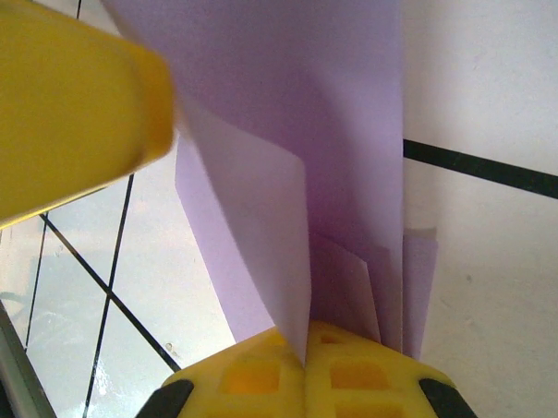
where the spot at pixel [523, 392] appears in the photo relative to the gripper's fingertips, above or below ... below
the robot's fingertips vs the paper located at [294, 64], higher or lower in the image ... lower
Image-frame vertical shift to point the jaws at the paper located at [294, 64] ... up
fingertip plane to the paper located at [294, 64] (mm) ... 28
